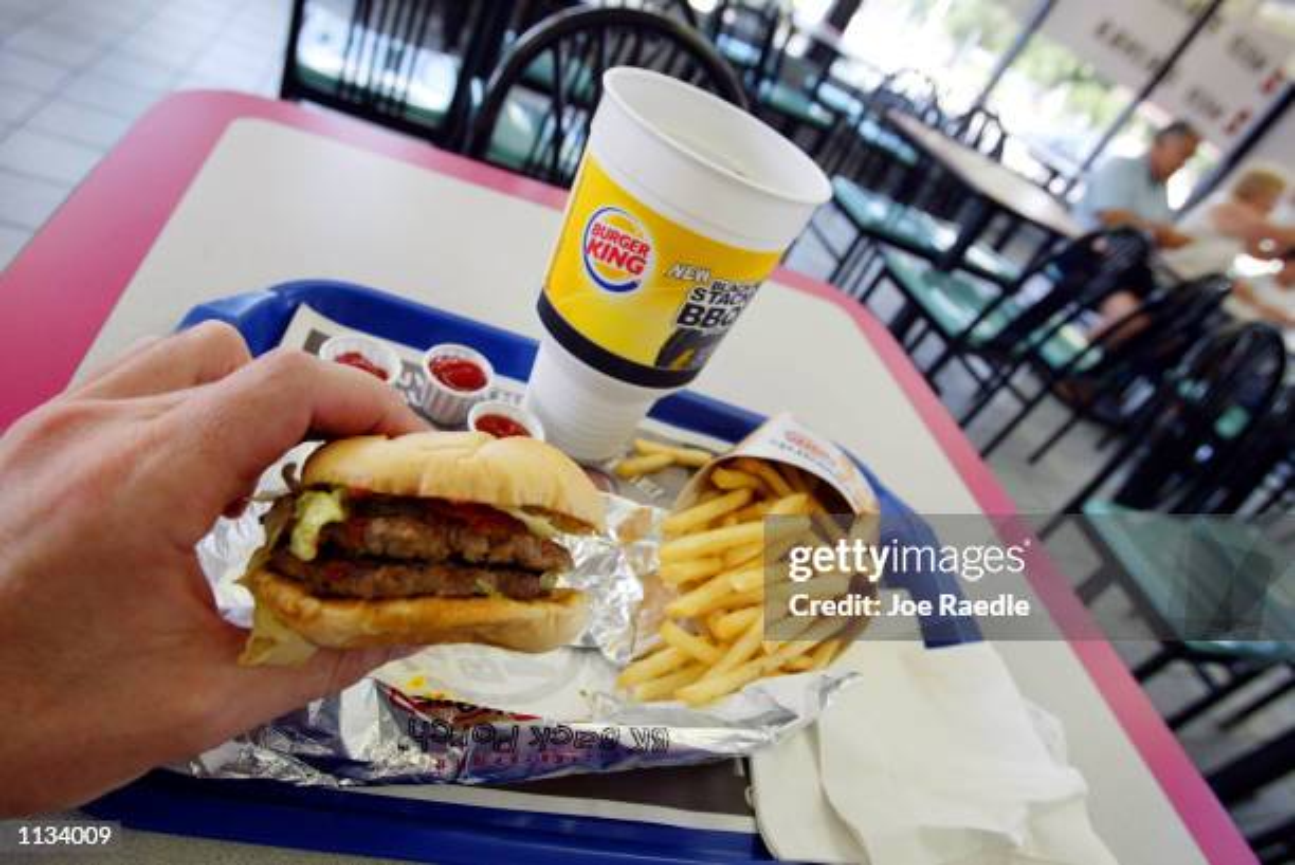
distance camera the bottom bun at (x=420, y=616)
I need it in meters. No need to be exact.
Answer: Approximately 0.26 meters
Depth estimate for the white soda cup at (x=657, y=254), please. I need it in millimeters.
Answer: Approximately 296 millimeters
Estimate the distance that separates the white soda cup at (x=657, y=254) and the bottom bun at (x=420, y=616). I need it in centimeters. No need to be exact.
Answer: Approximately 14 centimeters
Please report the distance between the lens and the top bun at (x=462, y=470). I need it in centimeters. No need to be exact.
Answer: Approximately 26 centimeters
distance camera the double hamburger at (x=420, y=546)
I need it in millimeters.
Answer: Approximately 272 millimeters
